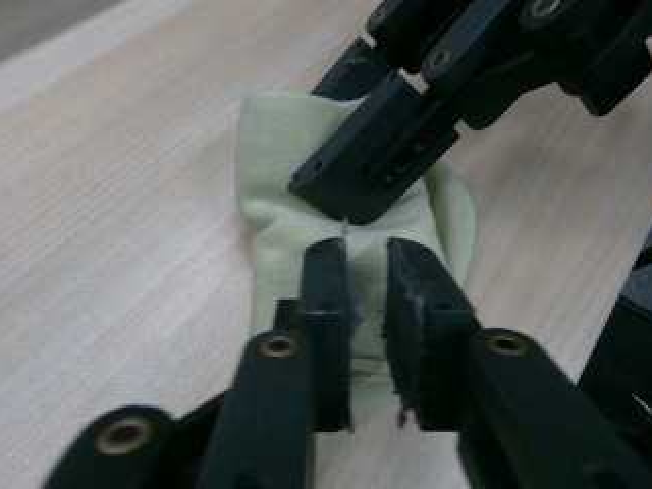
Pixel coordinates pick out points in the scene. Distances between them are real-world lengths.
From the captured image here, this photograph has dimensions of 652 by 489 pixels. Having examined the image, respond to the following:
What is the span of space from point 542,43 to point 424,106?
2.6cm

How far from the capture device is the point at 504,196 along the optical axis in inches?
6.15

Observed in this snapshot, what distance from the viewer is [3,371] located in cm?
11.1

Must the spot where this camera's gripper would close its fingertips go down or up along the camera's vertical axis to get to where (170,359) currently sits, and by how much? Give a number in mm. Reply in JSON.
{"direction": "down", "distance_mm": 23}

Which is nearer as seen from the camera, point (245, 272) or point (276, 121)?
point (276, 121)

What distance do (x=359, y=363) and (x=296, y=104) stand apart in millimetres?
62

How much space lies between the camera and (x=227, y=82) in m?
0.16

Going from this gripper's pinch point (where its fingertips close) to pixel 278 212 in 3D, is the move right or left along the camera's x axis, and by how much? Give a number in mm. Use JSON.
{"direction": "left", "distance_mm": 22}

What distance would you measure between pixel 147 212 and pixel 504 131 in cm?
13.3

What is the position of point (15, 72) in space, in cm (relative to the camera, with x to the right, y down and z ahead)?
(-10.6, -5.9, 15.1)

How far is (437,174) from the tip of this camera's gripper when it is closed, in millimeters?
49

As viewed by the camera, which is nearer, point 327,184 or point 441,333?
point 441,333

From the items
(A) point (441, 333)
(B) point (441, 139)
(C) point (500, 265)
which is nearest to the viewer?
(A) point (441, 333)

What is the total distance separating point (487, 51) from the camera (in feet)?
0.32

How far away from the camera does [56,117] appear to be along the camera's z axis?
0.14 metres

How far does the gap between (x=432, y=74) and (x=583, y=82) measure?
0.03 m

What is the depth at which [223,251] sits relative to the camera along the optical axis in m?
0.13

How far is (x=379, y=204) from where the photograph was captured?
10.5cm

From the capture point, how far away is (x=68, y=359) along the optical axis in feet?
0.37

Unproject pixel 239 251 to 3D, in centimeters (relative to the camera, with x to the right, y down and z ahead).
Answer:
(-2.6, 0.2, 13.4)

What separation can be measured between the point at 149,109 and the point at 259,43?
0.05 meters

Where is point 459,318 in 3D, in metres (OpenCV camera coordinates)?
(0.021, 0.012, 0.069)

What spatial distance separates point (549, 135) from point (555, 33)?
0.10 metres

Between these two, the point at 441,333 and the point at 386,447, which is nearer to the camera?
the point at 441,333

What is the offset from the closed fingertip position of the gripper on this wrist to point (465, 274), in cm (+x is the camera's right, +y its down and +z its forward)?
(3.3, 0.2, 2.3)

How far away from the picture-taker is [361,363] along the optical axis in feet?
0.35

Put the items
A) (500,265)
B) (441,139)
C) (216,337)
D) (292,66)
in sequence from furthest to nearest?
1. (292,66)
2. (500,265)
3. (216,337)
4. (441,139)
